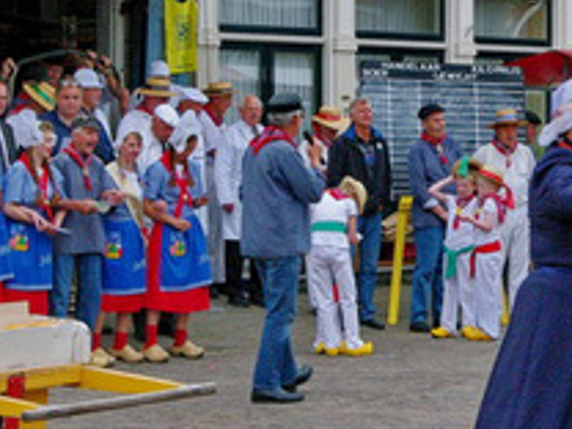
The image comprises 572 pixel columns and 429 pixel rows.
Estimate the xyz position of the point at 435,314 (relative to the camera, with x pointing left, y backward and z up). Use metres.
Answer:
(-1.36, -17.26, -0.91)

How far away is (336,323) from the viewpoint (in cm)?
1494

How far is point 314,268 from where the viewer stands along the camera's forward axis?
582 inches

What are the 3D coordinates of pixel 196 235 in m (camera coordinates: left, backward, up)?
(0.67, -14.46, -0.16)

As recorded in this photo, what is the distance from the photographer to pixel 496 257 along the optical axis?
53.1ft

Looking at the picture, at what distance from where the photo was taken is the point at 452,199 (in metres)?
16.7

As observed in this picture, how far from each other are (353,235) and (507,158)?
2.30m

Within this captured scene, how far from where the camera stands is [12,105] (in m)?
16.7

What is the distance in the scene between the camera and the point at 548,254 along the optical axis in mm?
6938

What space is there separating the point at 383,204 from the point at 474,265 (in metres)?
1.40

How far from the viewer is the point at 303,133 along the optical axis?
20644 millimetres

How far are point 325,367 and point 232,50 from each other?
722cm

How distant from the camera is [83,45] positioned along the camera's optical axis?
1975 cm

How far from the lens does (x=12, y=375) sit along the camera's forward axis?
7.25m

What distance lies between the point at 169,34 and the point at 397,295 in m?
4.27

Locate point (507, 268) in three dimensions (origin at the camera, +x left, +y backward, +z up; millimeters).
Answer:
(-2093, -17915, -508)
